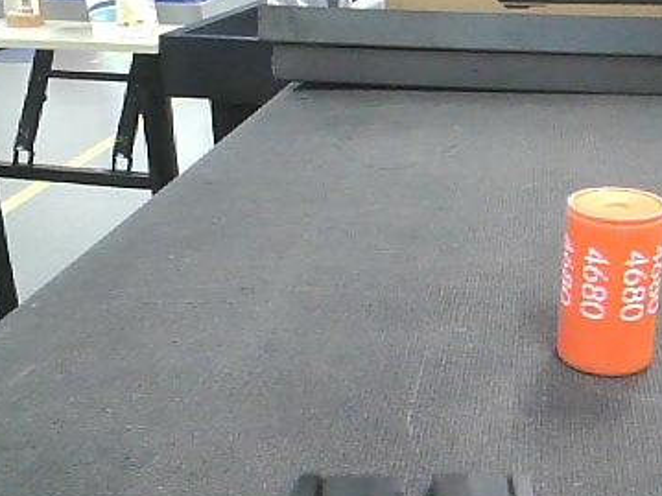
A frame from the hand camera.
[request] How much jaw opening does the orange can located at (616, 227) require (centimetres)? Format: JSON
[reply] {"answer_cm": 4.5}
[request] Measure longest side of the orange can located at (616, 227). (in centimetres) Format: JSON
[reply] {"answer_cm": 8.8}
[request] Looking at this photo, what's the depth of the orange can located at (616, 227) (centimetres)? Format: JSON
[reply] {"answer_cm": 39.7}
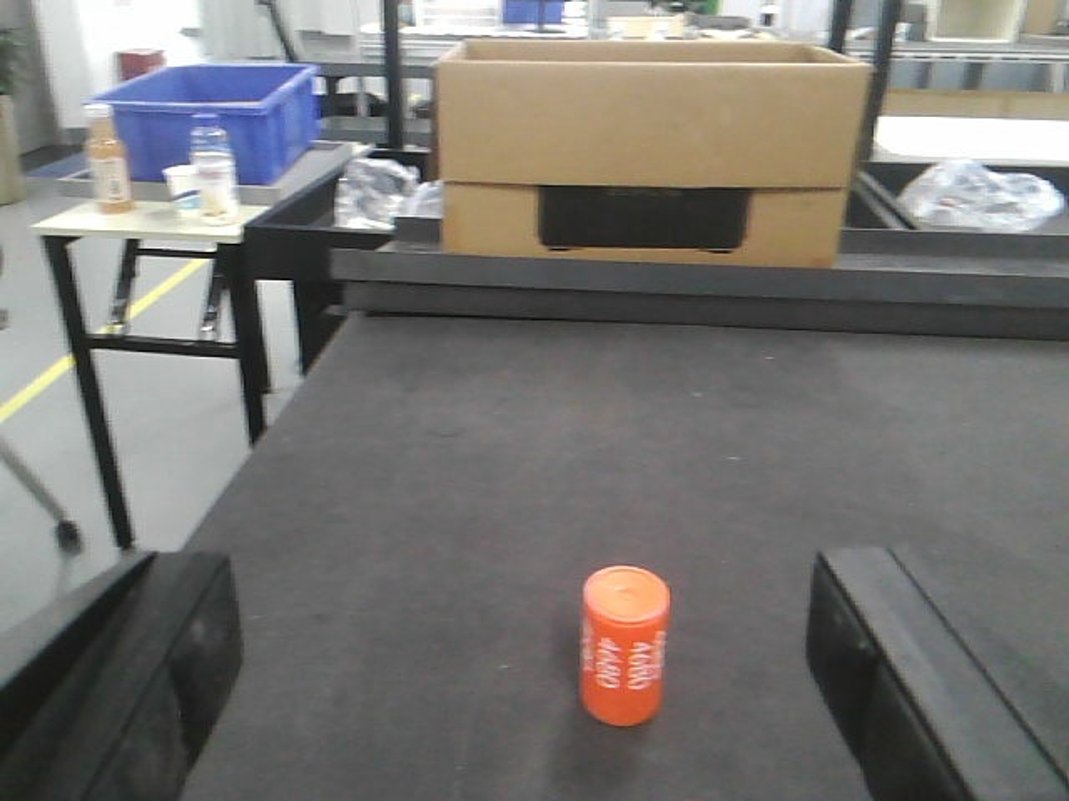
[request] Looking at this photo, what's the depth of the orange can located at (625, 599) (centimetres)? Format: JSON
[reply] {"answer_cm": 45.4}
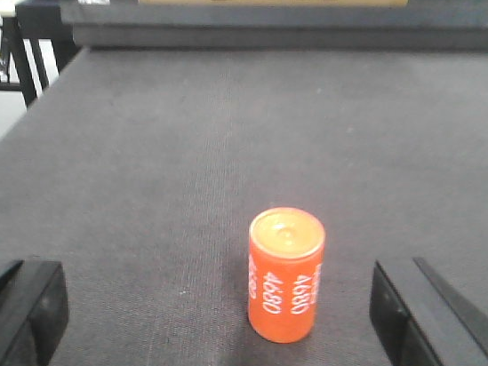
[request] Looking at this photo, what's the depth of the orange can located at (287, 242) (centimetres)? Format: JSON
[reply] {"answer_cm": 27.1}
